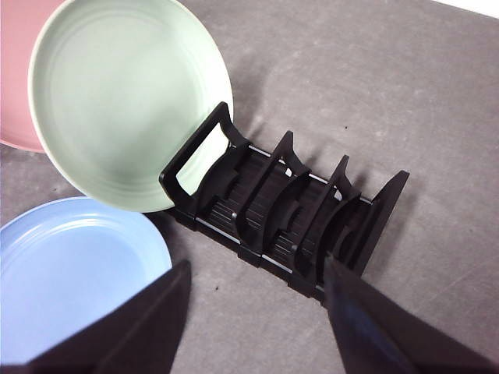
Input: Which side of the image centre has room free of the blue plate located at (79, 255), left or right?
Output: Right
Input: If x were measured leftward from the right edge, which of the blue plate located at (79, 255) and the image centre would have the higher x, the object or the centre?
Output: The object
Input: If only the right half of the picture were kept, would the part of the pink plate located at (25, 17) be cropped out?
Output: Yes
Input: Which side edge of the image, left or right, would the pink plate located at (25, 17) reach if pushed sideways along the longest route out?
Output: Right
